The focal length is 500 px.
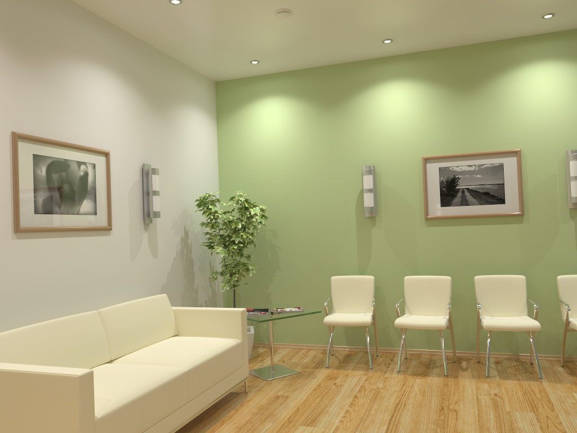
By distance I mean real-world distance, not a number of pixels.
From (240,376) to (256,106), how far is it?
3.35m

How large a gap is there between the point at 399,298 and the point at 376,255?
0.55m

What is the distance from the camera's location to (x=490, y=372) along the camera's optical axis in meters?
4.74

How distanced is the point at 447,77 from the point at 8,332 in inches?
188

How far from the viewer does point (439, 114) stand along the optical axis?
5484 mm

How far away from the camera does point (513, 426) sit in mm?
3493

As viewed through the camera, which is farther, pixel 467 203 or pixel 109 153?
pixel 467 203

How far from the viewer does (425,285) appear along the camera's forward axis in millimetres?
5308

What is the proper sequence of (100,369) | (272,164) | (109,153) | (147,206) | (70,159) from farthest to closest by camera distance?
(272,164) > (147,206) > (109,153) > (70,159) > (100,369)

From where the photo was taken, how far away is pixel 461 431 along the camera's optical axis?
136 inches

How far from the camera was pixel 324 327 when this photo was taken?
5.89 meters

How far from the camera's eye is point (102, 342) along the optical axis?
3637mm

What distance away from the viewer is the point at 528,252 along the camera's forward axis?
518cm

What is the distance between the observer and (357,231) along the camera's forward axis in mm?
5771

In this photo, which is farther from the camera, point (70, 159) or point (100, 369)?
point (70, 159)

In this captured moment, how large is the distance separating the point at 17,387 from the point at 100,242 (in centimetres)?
174

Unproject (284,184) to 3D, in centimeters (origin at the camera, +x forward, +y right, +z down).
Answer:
(607, -5, -39)

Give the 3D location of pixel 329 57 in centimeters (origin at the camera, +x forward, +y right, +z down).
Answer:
(565, 46, -179)

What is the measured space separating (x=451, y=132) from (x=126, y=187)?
3.43 metres

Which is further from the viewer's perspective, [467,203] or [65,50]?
[467,203]

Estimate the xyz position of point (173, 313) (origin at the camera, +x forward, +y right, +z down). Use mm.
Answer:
(4578, -1051, 891)

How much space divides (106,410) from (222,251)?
278 centimetres

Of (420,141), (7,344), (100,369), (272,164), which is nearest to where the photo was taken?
(7,344)
